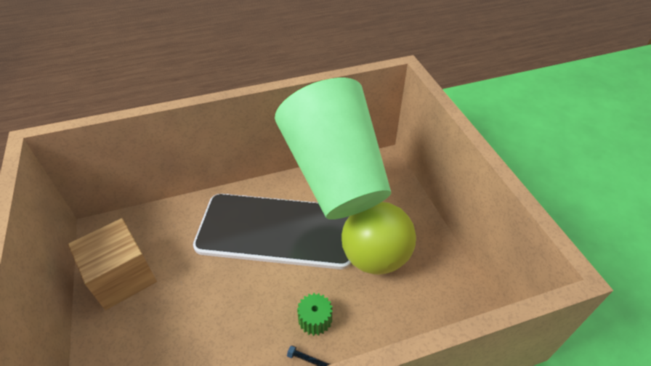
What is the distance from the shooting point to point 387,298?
421 mm

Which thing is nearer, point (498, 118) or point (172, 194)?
point (172, 194)

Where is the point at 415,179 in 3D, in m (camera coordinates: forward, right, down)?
(0.524, 0.105, -0.004)

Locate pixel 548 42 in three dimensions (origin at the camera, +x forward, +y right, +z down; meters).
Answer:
(2.179, 1.078, -0.681)

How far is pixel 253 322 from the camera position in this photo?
40.6 cm

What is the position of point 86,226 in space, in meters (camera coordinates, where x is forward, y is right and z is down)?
(0.478, -0.254, 0.047)

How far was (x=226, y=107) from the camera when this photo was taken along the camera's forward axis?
445mm

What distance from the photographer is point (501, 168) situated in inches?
14.69

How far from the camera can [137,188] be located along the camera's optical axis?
0.482 metres

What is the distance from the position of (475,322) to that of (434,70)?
1.876 meters

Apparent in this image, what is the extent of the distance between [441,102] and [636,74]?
435 mm

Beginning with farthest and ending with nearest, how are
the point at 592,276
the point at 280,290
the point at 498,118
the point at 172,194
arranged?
the point at 498,118 → the point at 172,194 → the point at 280,290 → the point at 592,276

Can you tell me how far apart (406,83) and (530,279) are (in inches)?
9.48

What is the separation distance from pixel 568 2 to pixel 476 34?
2.205ft

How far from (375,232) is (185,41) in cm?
207.4

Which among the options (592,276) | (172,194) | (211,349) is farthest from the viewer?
(172,194)

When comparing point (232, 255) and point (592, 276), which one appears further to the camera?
point (232, 255)

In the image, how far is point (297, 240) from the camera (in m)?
0.457

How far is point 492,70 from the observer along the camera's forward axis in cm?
201.7

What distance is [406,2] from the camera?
2461 mm

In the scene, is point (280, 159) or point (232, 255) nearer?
point (232, 255)

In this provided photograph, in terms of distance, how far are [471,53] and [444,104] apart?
185.7 cm

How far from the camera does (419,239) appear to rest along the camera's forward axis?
1.532 feet
